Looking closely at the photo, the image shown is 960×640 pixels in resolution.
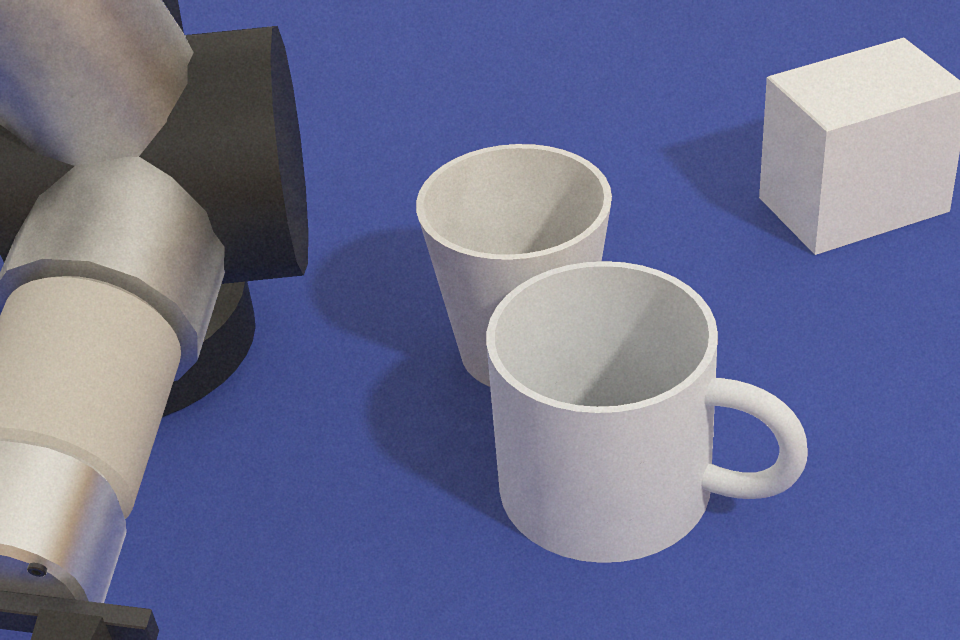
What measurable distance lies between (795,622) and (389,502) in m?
0.163

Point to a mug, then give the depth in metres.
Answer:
(621, 452), 0.522 metres

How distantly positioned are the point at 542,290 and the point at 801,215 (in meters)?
0.176

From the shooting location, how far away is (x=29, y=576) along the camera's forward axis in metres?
0.391

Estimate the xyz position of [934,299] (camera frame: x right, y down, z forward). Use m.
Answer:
(0.200, -0.009, 0.661)

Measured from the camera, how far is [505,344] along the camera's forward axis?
1.854 feet

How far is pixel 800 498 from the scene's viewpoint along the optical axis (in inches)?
22.73

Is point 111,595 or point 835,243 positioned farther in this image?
point 835,243

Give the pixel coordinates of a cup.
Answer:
(507, 221)

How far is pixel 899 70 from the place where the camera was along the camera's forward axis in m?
0.677

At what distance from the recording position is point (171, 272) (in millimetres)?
449

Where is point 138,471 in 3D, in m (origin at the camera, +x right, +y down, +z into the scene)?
(-0.098, 0.043, 0.429)

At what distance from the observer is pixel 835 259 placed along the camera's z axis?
68.7 centimetres

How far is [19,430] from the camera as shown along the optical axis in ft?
1.331

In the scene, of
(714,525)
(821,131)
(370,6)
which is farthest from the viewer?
(370,6)

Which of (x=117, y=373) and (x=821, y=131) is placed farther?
(x=821, y=131)

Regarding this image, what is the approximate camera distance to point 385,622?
54.6 cm

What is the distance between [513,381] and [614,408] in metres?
0.038

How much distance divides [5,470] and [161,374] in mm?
62
